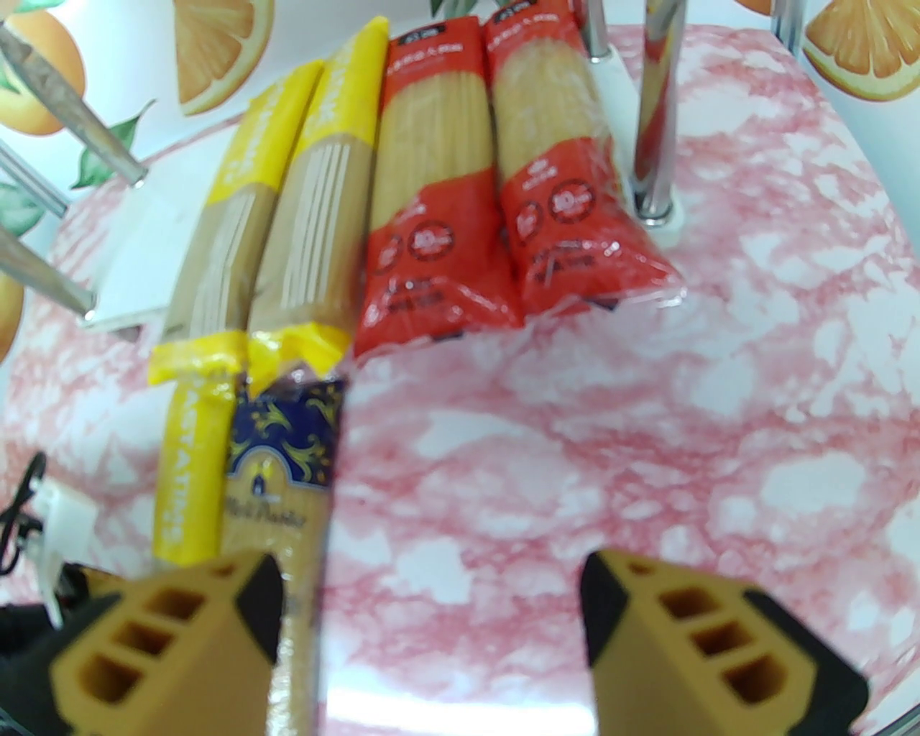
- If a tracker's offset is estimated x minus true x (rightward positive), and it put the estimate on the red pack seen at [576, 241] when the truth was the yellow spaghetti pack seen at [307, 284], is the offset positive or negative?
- positive
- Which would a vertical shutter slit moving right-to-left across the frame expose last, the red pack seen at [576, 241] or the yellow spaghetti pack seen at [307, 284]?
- the yellow spaghetti pack
